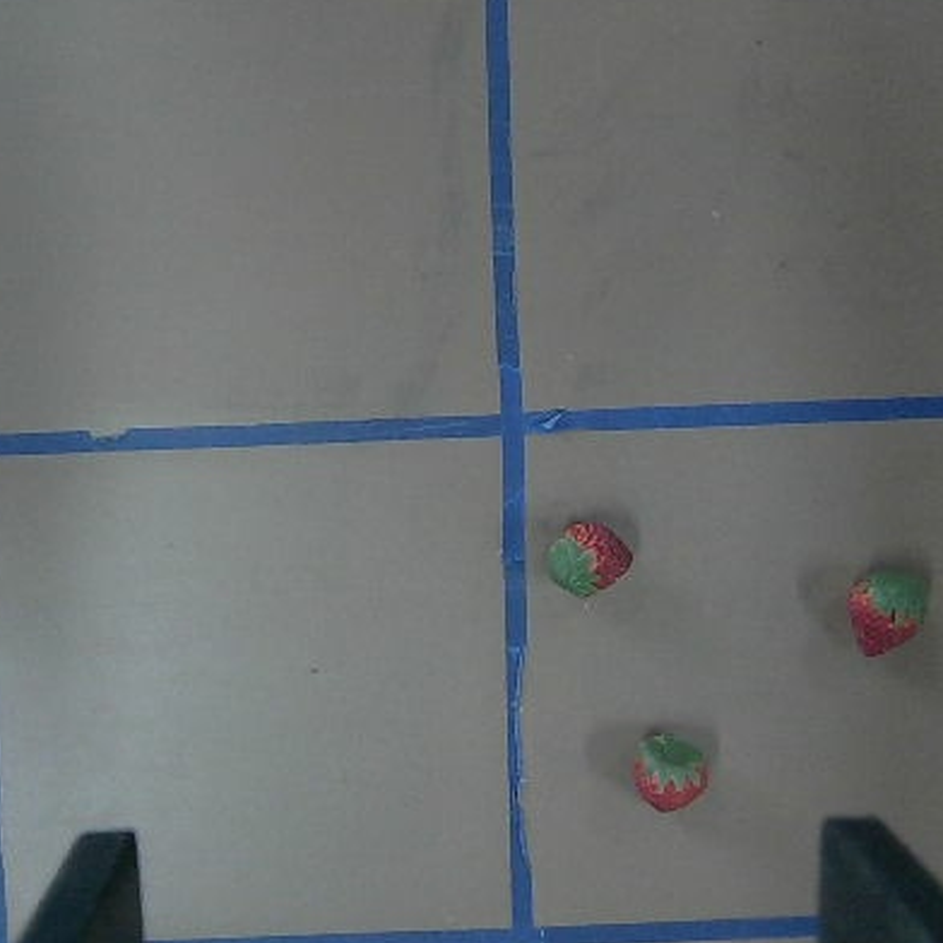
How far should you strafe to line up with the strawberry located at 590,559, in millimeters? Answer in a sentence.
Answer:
That's 72 millimetres right.
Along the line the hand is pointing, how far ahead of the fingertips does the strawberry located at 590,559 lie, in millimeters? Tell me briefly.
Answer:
326 millimetres more.
